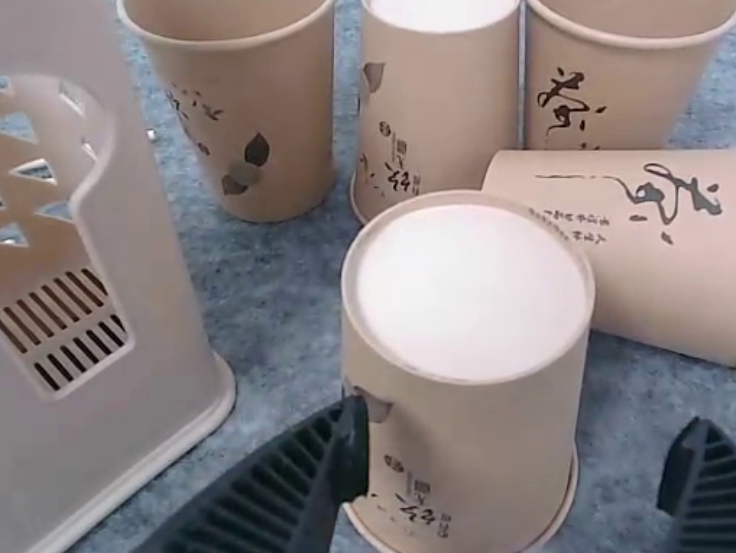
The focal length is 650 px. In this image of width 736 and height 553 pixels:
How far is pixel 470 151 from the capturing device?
22.7cm

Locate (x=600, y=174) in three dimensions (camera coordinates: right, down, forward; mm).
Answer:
(71, -31, 196)

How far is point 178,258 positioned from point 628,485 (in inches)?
5.53

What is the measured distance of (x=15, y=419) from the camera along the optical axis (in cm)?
15.5

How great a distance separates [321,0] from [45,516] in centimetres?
18.9

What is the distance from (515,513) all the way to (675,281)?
81 mm

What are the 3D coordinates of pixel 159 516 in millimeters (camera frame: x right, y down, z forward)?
(-60, 70, 195)

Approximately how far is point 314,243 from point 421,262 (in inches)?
4.49

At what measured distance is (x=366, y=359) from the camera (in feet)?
0.453

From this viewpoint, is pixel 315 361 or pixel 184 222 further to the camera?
pixel 184 222

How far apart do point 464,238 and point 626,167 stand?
0.078 meters

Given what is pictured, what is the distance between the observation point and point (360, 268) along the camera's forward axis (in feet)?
0.477

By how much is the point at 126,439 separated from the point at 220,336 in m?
0.051

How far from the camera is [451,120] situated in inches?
8.69

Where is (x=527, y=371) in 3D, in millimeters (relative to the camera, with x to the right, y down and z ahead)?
(31, 19, 126)

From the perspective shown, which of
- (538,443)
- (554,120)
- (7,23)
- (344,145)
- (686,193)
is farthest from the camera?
(344,145)

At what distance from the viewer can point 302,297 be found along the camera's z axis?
0.782 ft

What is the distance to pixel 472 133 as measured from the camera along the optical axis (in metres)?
0.224

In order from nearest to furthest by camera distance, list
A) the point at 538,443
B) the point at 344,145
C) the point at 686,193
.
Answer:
the point at 538,443 < the point at 686,193 < the point at 344,145

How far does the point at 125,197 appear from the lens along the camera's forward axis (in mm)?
146

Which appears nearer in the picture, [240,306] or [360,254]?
[360,254]

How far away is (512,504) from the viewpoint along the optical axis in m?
0.162

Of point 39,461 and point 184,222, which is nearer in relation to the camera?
point 39,461
